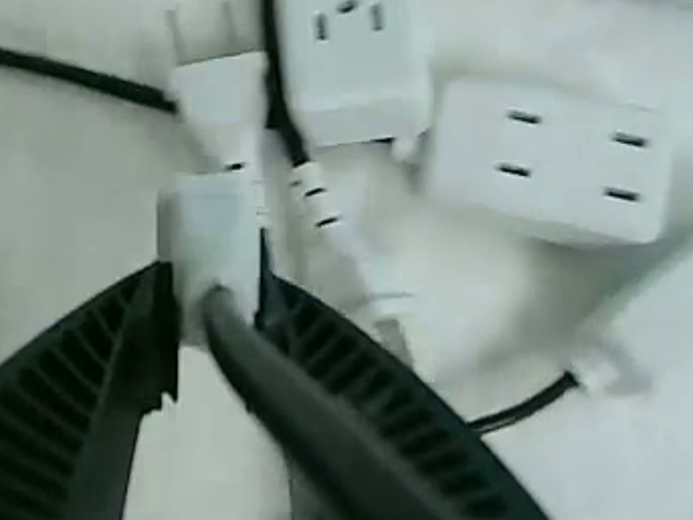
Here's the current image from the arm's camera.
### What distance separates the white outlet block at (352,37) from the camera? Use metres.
0.197 metres or so.

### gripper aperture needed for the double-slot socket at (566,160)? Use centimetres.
Around 3.2 centimetres across.

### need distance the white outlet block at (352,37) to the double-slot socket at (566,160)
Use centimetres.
roughly 5.2 centimetres

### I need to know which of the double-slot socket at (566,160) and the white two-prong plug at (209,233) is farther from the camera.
The double-slot socket.

